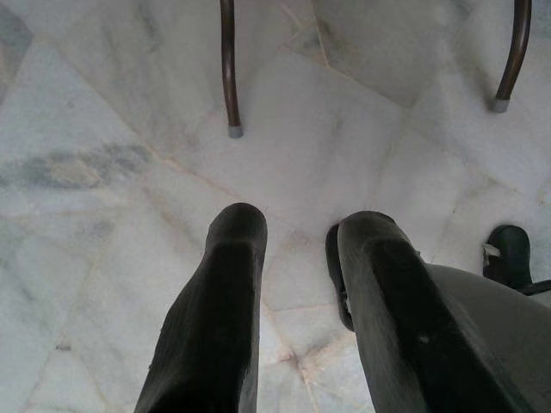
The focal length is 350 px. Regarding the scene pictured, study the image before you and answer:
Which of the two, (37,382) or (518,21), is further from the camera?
(37,382)

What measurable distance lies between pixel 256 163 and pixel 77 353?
0.50 m

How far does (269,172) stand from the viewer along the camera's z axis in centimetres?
64.7

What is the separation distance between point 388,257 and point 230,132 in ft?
1.94

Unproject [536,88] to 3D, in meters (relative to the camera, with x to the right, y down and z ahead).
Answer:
(0.440, -0.202, 0.612)

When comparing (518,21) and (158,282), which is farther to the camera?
(158,282)

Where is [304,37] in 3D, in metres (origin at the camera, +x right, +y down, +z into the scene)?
(0.048, -0.302, 0.641)

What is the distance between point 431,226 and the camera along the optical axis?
0.63 metres

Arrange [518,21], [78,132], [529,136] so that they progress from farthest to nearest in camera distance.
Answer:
1. [78,132]
2. [529,136]
3. [518,21]

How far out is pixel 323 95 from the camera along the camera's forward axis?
0.64 m

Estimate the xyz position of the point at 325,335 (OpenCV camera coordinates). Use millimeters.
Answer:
(85, 231, 645)

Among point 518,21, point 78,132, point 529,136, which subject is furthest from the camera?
point 78,132

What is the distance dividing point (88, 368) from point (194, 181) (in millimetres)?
419

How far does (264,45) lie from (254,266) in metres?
0.65

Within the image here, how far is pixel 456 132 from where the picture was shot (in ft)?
2.04

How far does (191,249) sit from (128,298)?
6.15 inches

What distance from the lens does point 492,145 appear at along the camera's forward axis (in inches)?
24.32

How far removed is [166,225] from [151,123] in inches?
7.55

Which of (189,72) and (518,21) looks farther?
(189,72)

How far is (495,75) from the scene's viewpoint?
61.6 cm

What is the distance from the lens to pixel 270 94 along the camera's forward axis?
25.40 inches

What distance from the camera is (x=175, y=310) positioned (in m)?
0.07

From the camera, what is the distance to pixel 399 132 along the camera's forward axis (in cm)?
62.8
